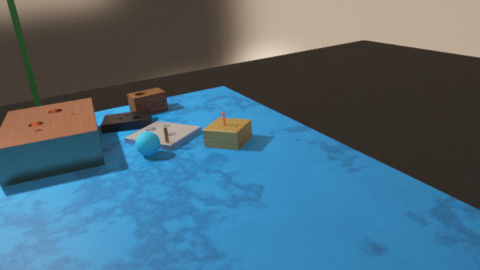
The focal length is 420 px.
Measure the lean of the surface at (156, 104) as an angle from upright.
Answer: 0°
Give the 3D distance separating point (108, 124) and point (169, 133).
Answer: 0.134 metres
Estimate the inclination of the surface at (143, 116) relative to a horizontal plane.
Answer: 1°
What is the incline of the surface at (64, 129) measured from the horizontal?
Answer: 0°
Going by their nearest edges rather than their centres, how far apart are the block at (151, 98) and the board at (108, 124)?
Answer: 0.006 metres
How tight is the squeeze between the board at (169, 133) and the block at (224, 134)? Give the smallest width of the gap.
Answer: 0.040 metres
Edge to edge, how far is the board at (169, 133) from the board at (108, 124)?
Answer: 0.008 metres
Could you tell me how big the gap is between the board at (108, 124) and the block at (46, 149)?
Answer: 0.005 metres
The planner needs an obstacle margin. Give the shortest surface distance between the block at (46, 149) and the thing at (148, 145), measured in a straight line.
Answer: 0.051 metres
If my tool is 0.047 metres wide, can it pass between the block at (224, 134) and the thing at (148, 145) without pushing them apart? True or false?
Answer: true
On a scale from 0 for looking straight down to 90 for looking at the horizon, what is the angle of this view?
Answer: 68°
